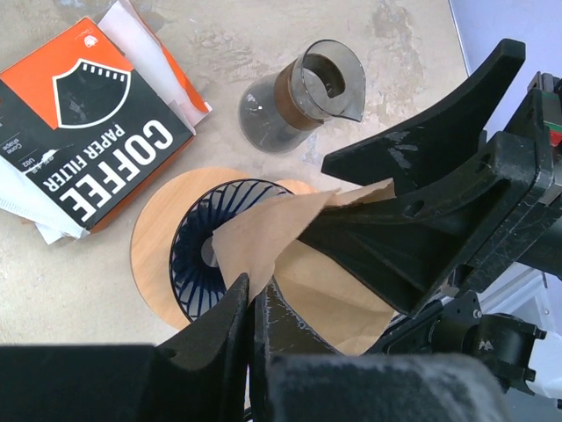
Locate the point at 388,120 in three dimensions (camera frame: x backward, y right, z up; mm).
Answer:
(-547, 155, 131)

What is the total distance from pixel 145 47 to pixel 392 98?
35.6cm

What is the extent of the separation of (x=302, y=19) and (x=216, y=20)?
11.9 cm

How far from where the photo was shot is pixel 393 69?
1.829ft

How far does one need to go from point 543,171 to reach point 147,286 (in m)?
0.220

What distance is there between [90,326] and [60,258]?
71 mm

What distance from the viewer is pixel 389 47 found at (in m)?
0.556

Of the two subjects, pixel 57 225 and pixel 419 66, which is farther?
pixel 419 66

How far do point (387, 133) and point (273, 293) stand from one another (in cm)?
15.0

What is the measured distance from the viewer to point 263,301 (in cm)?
10.6

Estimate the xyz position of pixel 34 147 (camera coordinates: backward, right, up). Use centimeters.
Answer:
(-29.3, -19.4, 5.0)

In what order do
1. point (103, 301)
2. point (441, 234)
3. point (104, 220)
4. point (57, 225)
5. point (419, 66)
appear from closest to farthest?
point (441, 234) < point (57, 225) < point (104, 220) < point (103, 301) < point (419, 66)

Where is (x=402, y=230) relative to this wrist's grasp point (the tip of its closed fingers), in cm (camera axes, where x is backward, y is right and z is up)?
(-1.7, 6.3, 1.7)

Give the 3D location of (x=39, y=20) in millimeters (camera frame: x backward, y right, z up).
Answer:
(-347, -225, 177)

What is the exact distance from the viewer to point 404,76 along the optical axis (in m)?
0.567

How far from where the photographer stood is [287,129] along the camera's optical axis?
39.1 cm

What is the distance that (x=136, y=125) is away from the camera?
0.333m

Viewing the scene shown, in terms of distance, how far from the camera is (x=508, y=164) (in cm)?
12.6

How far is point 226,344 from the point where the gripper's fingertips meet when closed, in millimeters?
71

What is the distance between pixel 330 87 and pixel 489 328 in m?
0.337

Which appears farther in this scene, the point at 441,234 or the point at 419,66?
the point at 419,66

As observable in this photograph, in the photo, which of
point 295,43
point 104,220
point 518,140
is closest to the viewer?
point 518,140

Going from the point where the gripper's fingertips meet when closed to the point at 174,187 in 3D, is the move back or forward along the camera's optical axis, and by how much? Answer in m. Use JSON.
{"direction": "forward", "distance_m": 0.109}

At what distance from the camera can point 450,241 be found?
156 mm

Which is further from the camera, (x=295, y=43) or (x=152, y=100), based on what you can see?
(x=295, y=43)

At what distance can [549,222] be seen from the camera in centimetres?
13.6

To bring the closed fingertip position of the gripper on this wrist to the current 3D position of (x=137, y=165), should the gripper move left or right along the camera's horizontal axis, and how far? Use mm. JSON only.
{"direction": "left", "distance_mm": 118}
